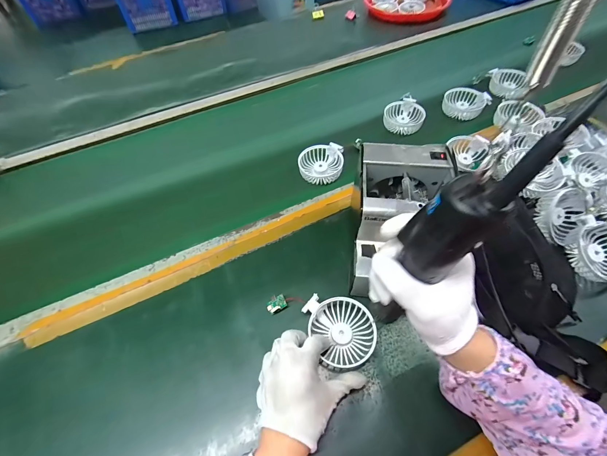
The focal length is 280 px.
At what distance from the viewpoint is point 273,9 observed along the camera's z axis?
2.149 metres

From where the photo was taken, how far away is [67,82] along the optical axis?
826 mm

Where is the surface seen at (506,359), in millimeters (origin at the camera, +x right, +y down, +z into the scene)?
(179, 115, 250)

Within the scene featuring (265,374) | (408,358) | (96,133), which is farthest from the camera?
(96,133)

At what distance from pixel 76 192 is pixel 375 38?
3.153ft

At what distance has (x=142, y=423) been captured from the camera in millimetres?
365

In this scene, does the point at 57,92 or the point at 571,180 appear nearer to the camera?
the point at 571,180

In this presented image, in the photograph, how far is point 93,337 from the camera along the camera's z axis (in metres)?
0.428

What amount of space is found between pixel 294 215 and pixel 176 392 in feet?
1.058

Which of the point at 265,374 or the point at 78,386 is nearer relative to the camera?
the point at 265,374

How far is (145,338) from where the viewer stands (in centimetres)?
42.5

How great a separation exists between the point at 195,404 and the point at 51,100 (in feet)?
2.967

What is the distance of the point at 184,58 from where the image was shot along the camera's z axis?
888 mm

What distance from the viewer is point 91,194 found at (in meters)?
0.680

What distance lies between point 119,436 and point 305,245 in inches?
13.99

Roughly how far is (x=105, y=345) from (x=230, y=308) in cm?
18.5

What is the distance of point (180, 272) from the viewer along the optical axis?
47.5 cm

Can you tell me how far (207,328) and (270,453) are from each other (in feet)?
0.637

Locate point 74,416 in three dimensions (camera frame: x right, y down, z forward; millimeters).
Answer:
(-300, 247, 374)

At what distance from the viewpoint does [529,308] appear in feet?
1.272

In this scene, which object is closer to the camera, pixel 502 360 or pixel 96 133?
pixel 502 360

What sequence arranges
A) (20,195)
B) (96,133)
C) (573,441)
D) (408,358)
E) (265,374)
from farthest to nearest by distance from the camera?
(96,133), (20,195), (408,358), (265,374), (573,441)

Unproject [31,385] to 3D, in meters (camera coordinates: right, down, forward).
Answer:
(-0.379, 0.220, 0.397)
